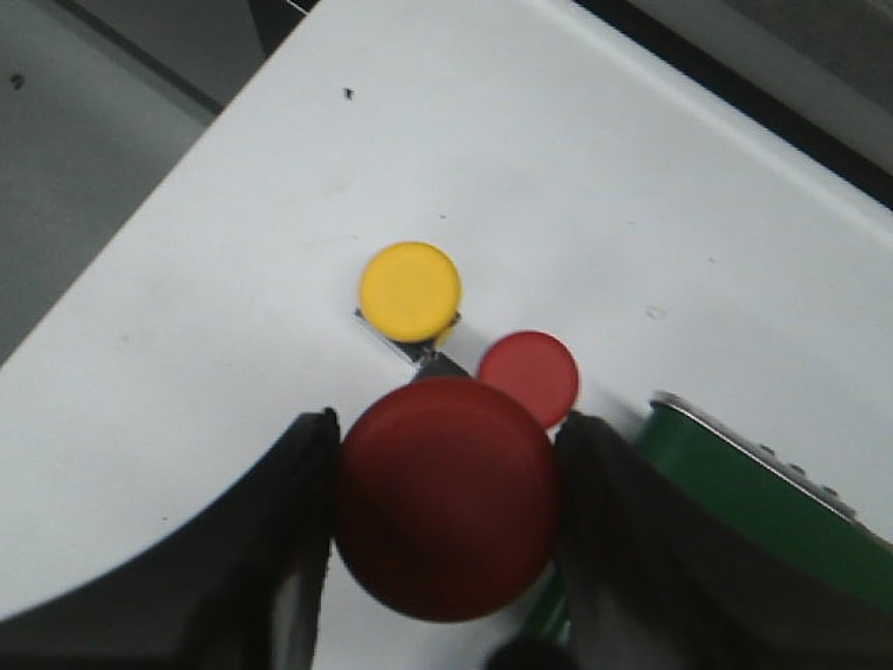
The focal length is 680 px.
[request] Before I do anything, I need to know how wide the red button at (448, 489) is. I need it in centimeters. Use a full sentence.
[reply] Width-wise, the red button at (448, 489) comes in at 3.5 centimeters.
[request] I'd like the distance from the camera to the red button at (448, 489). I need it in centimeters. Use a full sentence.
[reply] Seen from the camera, the red button at (448, 489) lies at a depth of 10.6 centimeters.
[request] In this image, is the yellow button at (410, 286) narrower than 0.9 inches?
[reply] No.
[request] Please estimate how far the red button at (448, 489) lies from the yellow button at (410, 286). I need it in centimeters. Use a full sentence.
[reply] The Euclidean distance from the red button at (448, 489) to the yellow button at (410, 286) measures 14.8 centimeters.
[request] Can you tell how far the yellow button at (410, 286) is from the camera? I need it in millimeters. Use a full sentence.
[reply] The yellow button at (410, 286) lies at roughly 250 millimeters from the camera.
